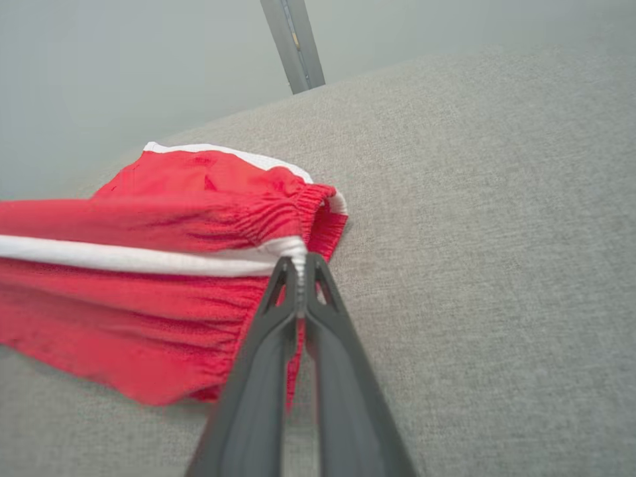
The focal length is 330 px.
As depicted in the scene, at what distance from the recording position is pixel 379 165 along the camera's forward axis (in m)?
0.244

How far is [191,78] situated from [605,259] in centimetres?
73.7

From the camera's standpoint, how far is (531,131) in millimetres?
229

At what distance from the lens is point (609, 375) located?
13.2cm

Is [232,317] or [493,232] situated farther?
[493,232]

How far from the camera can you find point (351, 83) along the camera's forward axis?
0.378 m

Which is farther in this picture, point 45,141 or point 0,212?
point 45,141

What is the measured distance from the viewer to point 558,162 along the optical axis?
0.669 ft

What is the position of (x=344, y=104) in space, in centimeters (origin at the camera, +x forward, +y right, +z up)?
(33.3, 2.7, 13.6)

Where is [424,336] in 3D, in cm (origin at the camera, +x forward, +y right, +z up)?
(15.9, 5.0, -4.6)

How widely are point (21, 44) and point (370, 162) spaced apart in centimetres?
82.5

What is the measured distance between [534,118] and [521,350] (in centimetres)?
17.3

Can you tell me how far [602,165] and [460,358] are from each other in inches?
5.65

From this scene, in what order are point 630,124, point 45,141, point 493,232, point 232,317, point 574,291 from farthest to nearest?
1. point 45,141
2. point 630,124
3. point 493,232
4. point 574,291
5. point 232,317

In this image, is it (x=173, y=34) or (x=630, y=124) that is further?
(x=173, y=34)

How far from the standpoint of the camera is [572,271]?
0.526 ft

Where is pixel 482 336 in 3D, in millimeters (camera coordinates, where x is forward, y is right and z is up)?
(153, 74, -44)

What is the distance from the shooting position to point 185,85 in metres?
0.678

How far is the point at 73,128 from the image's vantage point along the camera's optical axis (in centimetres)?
73.9

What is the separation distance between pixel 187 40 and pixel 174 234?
65.4 centimetres

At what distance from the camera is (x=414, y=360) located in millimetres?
153

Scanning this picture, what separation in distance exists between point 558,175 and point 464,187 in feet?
0.164

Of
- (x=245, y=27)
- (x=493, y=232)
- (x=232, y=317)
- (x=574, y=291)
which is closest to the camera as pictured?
(x=232, y=317)
